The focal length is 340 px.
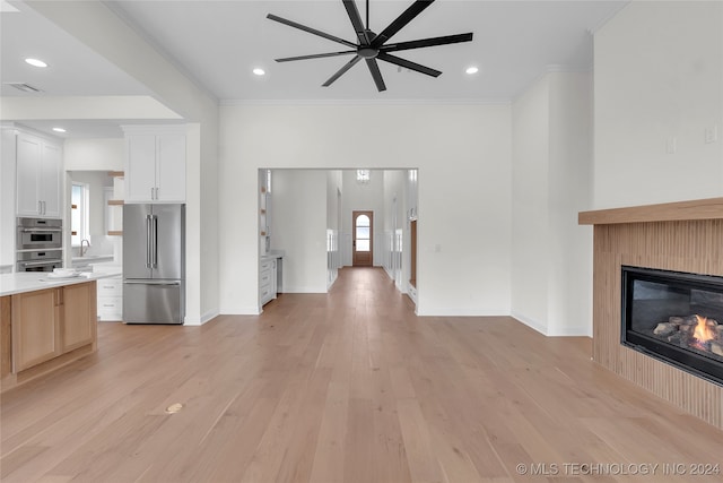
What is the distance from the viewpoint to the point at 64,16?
266cm

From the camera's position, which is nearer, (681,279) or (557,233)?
(681,279)

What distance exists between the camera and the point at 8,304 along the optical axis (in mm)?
2748

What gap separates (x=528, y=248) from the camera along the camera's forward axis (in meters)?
4.79

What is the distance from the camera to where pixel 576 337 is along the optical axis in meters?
4.23

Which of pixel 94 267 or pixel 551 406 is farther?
pixel 94 267

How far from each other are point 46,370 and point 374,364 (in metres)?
3.06

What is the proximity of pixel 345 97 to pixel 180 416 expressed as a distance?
4.51m

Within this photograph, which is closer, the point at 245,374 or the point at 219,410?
the point at 219,410

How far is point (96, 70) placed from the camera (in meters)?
3.34

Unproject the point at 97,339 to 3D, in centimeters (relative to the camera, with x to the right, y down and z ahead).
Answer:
(-310, 116, 399)

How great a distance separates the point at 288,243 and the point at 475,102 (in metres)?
4.89

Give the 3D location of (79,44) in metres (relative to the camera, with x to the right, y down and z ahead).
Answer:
(-2.38, -1.66, 2.87)

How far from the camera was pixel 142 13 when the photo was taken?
128 inches

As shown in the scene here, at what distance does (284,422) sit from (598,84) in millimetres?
4113

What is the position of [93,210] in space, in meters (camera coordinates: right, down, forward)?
(-5.90, -0.67, 7.46)

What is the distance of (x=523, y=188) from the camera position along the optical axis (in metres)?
4.93

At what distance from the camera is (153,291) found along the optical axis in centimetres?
483

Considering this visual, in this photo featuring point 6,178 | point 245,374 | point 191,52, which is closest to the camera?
point 245,374

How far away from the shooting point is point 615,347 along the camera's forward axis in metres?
3.10

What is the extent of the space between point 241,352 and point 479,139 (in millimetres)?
4509

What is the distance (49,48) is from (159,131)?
74.2 inches

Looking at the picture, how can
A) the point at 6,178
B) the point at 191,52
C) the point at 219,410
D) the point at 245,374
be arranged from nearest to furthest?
the point at 219,410
the point at 245,374
the point at 191,52
the point at 6,178
